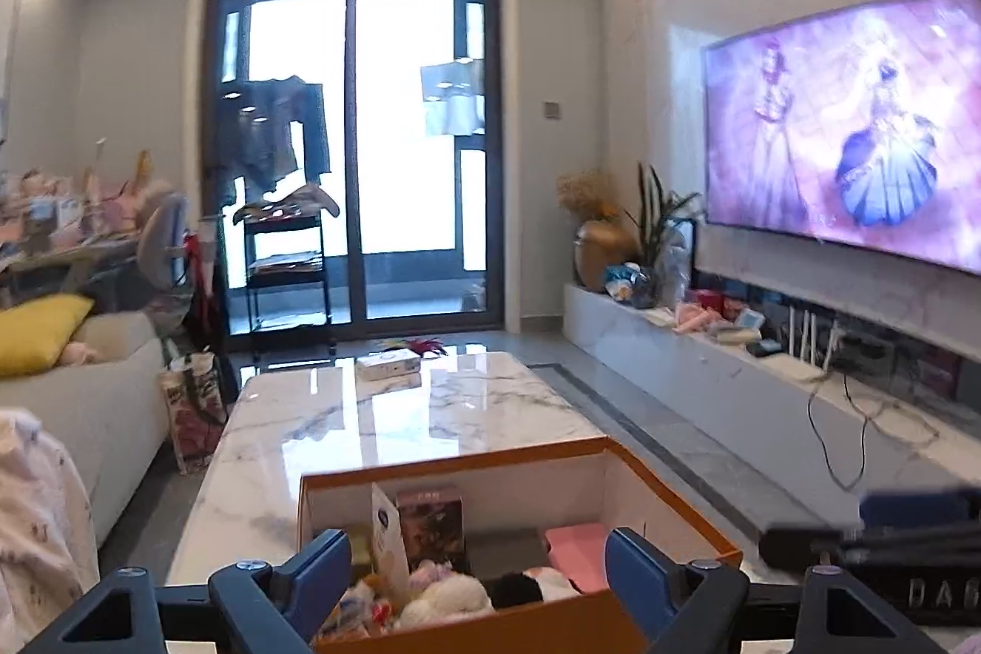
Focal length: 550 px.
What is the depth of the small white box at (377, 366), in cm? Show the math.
Real size ≈ 13.3 cm
Edge pixels: (355, 371), (420, 358)
Size in pixels = √((420 − 355)² + (371 − 358)²) = 66 px
Depth = focal length × real size ÷ size in pixels = 550 × 13.3 ÷ 66 = 110.8 cm
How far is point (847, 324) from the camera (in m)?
1.35
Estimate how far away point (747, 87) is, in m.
1.42
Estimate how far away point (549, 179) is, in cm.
285.0
